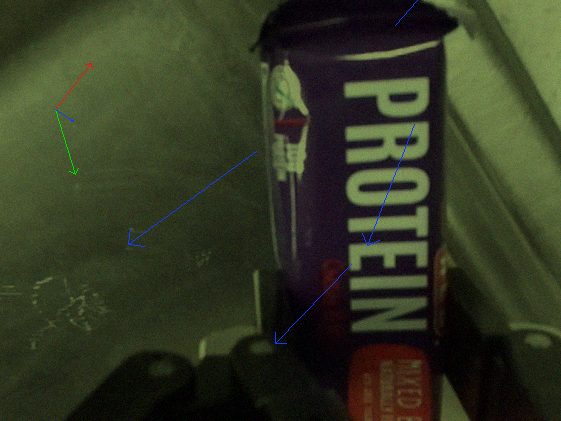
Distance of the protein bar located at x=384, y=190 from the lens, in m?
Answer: About 0.140m
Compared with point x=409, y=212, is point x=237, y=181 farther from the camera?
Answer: Yes
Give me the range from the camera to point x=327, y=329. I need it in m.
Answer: About 0.149m
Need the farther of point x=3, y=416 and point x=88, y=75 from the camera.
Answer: Point x=3, y=416
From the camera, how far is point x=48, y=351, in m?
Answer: About 0.382m
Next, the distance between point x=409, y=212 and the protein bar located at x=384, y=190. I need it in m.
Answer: About 0.007m
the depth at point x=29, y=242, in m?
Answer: About 0.362m
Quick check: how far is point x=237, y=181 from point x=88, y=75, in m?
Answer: About 0.093m
